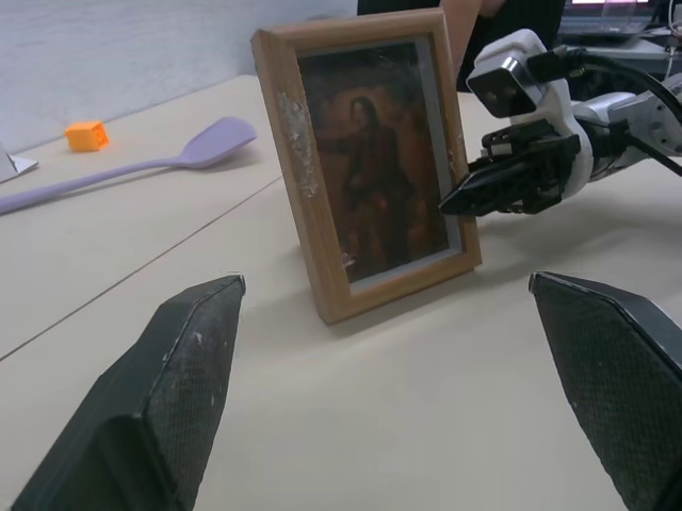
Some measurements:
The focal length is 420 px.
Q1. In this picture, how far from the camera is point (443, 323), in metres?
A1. 0.274 m

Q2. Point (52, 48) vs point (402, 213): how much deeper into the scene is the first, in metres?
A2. 0.303 m

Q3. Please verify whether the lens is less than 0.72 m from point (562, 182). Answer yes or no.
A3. Yes

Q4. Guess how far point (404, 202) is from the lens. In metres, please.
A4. 0.278 m

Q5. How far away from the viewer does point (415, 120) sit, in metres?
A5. 0.270 m

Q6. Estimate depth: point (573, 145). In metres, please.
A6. 0.281 m

